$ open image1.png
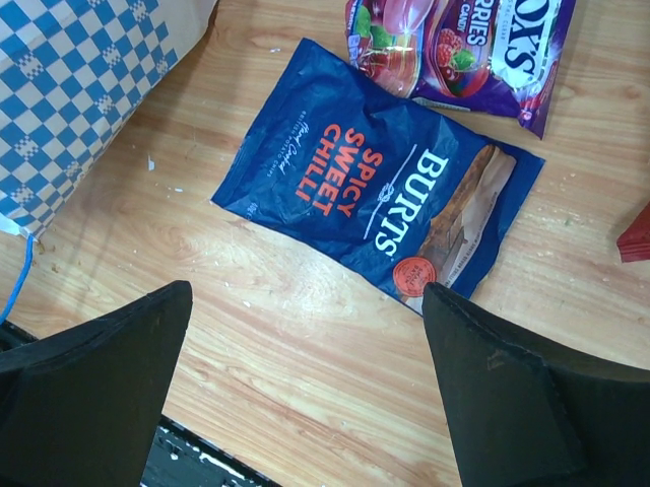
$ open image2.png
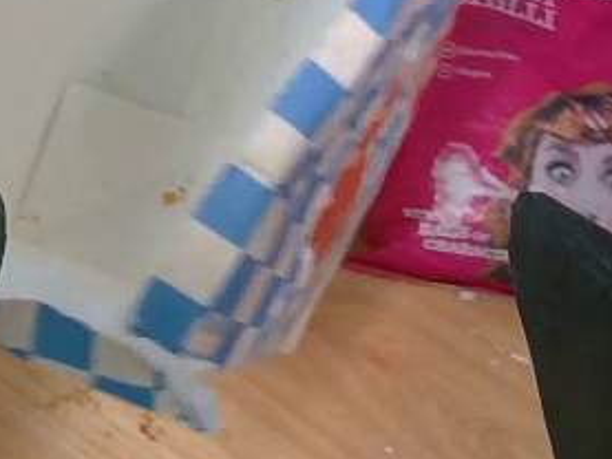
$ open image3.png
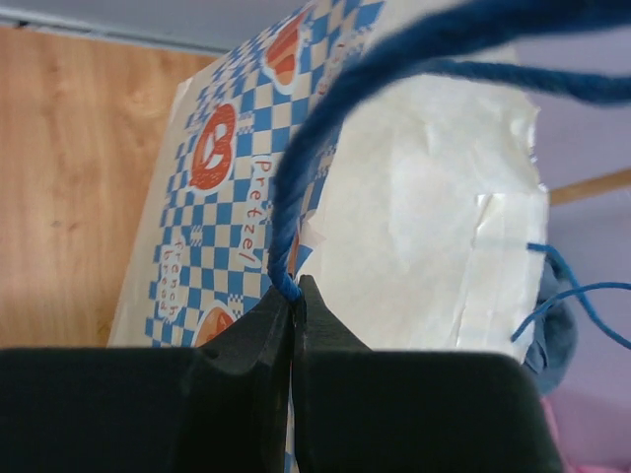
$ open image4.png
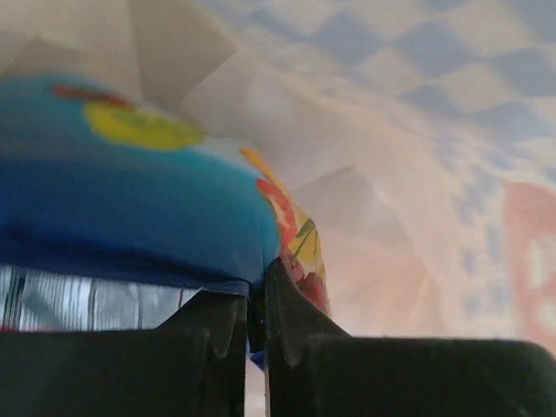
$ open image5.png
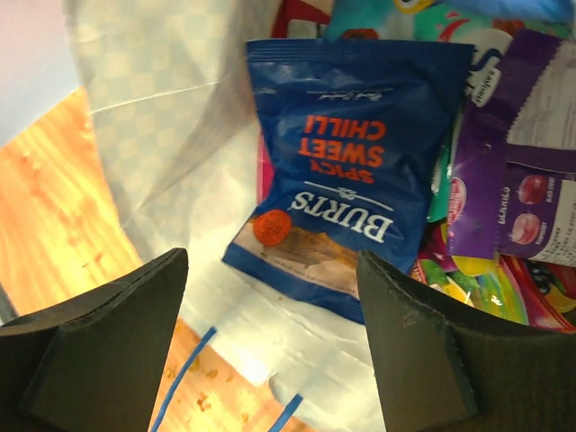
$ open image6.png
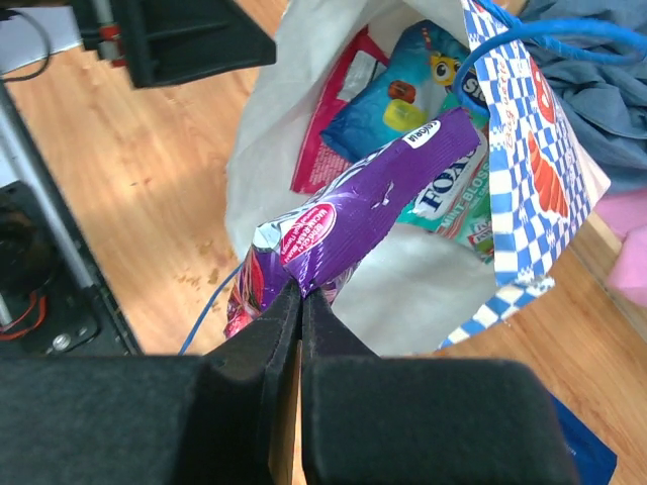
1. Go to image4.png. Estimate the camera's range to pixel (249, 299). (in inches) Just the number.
4.1
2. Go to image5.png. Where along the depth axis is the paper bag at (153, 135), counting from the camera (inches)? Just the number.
7.7
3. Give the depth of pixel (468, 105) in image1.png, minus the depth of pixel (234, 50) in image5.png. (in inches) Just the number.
2.5
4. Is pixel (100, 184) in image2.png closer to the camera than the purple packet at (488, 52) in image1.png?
No.
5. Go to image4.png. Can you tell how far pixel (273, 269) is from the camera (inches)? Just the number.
4.9
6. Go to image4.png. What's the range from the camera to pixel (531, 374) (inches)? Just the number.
1.3
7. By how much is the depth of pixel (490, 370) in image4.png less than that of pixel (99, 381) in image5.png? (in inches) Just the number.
1.8
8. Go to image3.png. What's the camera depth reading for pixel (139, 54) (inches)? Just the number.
17.9
